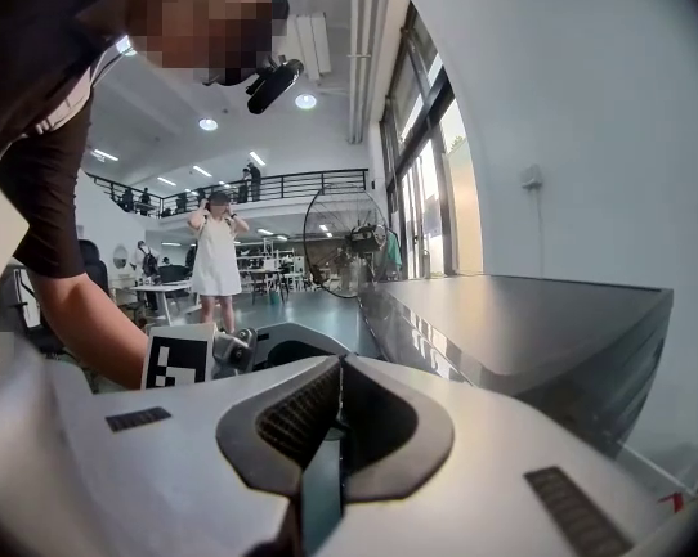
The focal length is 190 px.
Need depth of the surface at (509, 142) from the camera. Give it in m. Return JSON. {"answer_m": 0.63}
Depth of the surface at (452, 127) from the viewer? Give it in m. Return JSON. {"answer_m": 1.57}
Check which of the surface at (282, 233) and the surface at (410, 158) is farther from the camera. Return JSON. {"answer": "surface at (282, 233)"}
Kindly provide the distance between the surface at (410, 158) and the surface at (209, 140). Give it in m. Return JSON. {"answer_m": 6.32}
